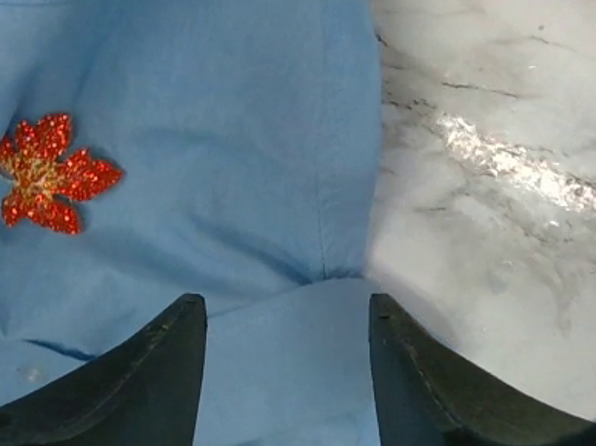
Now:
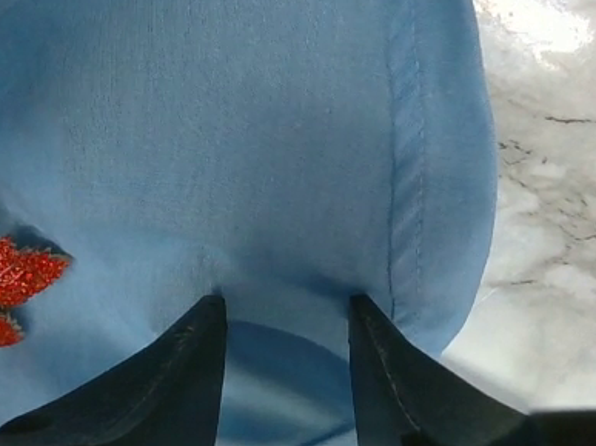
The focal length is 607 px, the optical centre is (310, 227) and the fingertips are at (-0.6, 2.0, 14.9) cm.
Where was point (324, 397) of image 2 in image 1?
[277, 266]
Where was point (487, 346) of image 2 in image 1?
[414, 264]
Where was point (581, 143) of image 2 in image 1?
[467, 102]
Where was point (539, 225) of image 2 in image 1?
[445, 162]
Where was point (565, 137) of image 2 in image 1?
[457, 98]
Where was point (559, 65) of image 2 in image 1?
[449, 48]
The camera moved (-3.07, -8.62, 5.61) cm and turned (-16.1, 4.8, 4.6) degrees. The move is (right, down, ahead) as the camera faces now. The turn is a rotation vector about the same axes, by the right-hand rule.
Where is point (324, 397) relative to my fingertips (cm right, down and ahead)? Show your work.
Same point in image 1: (277, 266)
Lens distortion: small
Without the rotation = (277, 266) rotated by (16.1, -4.8, -4.6) degrees = (220, 98)
Shift in y = 98 - 397 = -299 px
Pixels from centre = 98 - 227 = -129 px
Depth = (focal length · move down - pixels from centre · move ahead) / shift = (607 · (-8.62) - (-129) · 5.61) / (-299) = (-5232.34 - (-723.69)) / (-299) = -4508.65 / (-299) = 15.1 cm
Right of the camera = (x - centre x) · depth / focal length = (324 - 310) · 15.1 / 607 = 0.3 cm
Down from the camera = (y - centre y) · depth / focal length = (397 - 227) · 15.1 / 607 = 4.2 cm
Offset = (right, down, depth) - fingertips = (0.3, 4.2, 15.1) - (-0.6, 2.0, 14.9) = (0.9, 2.2, 0.2) cm
Would closing now pinch that exact spot? maybe
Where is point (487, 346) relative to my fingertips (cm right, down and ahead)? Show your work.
Same point in image 1: (414, 264)
Lens distortion: small
Without the rotation = (414, 264) rotated by (16.1, -4.8, -4.6) degrees = (360, 85)
Shift in y = 85 - 346 = -261 px
Pixels from centre = 85 - 227 = -142 px
Depth = (focal length · move down - pixels from centre · move ahead) / shift = (607 · (-8.62) - (-142) · 5.61) / (-261) = (-5232.34 - (-796.62)) / (-261) = -4435.72 / (-261) = 17.0 cm
Right of the camera = (x - centre x) · depth / focal length = (487 - 310) · 17.0 / 607 = 5.0 cm
Down from the camera = (y - centre y) · depth / focal length = (346 - 227) · 17.0 / 607 = 3.3 cm
Offset = (right, down, depth) - fingertips = (5.0, 3.3, 17.0) - (-0.6, 2.0, 14.9) = (5.6, 1.3, 2.1) cm
Would closing now pinch that exact spot? no
